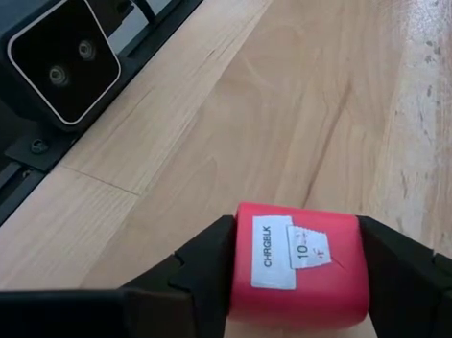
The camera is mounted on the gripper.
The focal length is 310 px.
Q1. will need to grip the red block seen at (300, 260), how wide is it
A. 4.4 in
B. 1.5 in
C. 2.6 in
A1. B. 1.5 in

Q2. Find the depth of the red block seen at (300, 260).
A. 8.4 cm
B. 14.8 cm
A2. A. 8.4 cm

